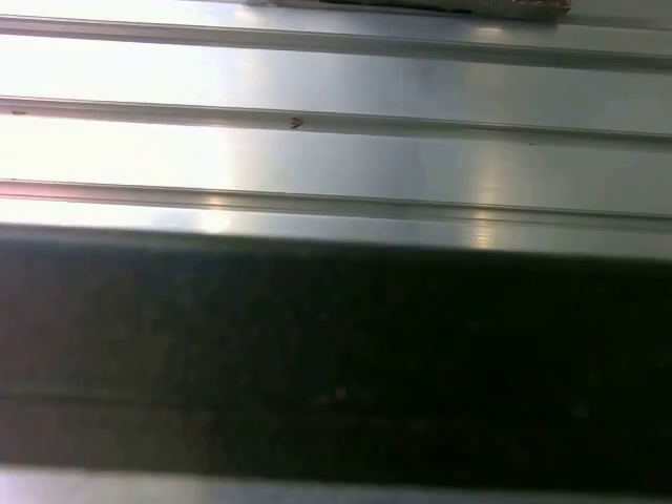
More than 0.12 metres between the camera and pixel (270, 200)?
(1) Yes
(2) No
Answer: (1)
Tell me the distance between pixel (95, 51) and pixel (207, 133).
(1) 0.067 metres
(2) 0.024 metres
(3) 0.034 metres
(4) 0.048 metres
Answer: (1)
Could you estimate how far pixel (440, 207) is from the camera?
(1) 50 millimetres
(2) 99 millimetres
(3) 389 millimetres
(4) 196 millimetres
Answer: (4)
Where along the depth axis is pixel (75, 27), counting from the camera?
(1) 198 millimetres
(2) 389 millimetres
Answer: (1)
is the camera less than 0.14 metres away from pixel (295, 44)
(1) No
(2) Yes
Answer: (1)
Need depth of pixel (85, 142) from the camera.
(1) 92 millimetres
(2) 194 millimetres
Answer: (2)
